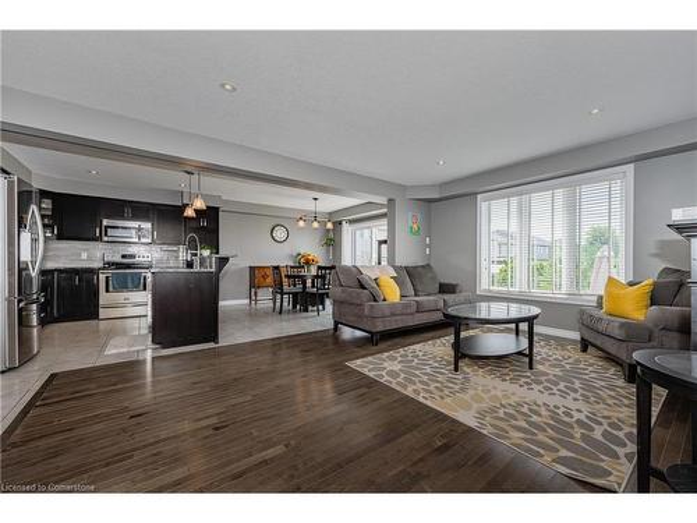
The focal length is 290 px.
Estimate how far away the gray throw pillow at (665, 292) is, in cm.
296.3
